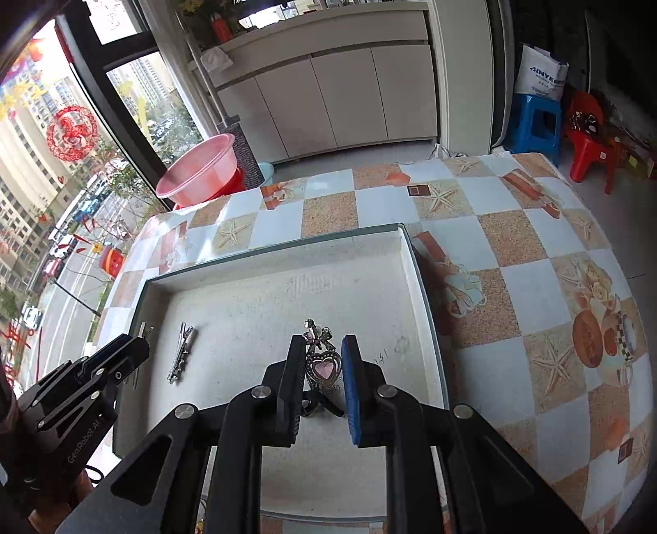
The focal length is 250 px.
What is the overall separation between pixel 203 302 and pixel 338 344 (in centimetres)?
15.4

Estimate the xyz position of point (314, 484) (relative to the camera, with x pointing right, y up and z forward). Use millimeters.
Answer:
(-5, -142, 134)

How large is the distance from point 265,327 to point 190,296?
113 millimetres

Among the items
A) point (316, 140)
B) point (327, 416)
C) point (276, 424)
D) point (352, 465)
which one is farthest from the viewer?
point (316, 140)

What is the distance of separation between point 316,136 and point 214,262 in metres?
1.262

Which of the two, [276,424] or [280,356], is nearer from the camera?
[276,424]

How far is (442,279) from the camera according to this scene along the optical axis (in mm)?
197

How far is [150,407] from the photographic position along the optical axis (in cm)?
19.5

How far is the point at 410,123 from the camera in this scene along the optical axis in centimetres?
110.2

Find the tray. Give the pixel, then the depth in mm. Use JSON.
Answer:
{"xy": [279, 251], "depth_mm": 220}

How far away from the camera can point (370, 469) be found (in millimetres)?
132

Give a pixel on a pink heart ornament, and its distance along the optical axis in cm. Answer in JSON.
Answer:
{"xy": [325, 366], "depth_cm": 11.9}

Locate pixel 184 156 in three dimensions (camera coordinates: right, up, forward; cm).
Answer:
(-62.6, 56.2, 92.4)

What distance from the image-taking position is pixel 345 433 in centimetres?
15.0

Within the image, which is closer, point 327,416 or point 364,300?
point 327,416

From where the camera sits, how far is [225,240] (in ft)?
0.986

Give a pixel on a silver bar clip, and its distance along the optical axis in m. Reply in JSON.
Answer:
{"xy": [183, 353], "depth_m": 0.217}

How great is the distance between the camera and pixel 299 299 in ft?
0.721

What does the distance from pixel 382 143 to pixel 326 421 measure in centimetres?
149.7

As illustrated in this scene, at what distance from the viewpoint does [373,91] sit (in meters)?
0.965
